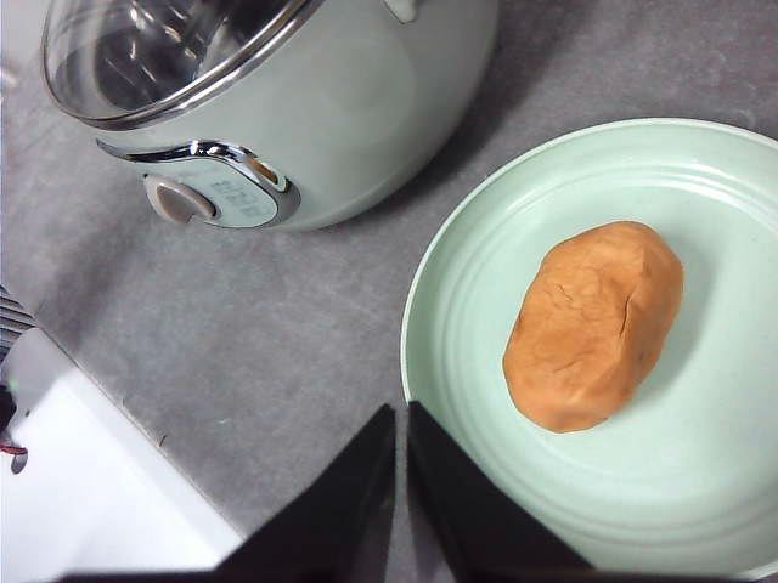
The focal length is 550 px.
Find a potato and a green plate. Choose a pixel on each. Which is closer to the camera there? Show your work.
Potato: at (597, 324), depth ≈ 20.5 cm
Green plate: at (485, 243), depth ≈ 29.2 cm
Compare the depths: 20.5 < 29.2
Closer: potato
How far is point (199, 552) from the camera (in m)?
0.319
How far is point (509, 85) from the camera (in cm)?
33.3
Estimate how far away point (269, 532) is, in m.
0.075
